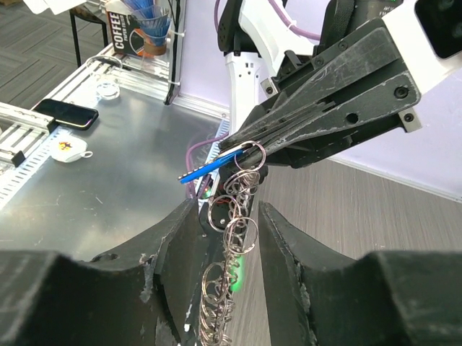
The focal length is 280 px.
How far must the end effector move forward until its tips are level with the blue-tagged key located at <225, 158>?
The blue-tagged key located at <225, 158>: 0.025 m.
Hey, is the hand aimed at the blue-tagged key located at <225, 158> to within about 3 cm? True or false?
True
